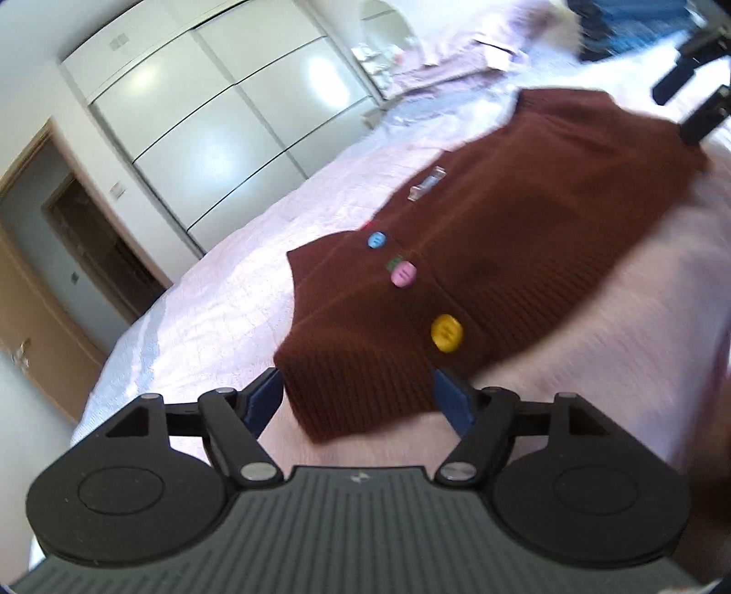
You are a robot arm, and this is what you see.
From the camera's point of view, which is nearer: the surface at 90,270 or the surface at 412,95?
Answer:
The surface at 412,95
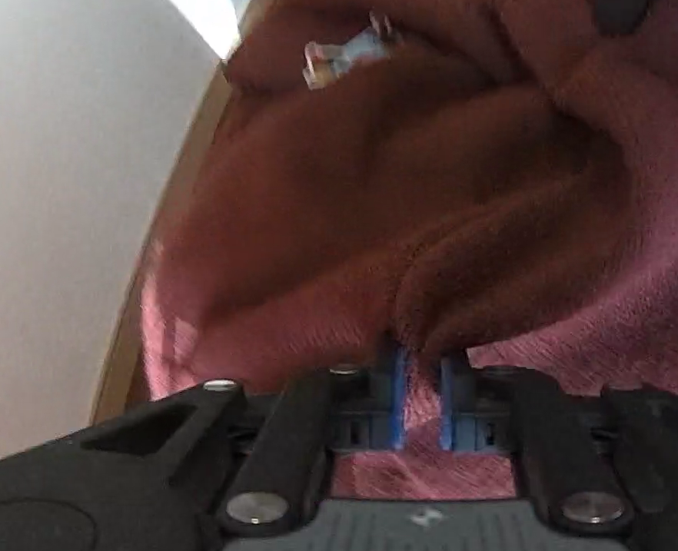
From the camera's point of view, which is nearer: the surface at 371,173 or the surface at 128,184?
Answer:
The surface at 371,173
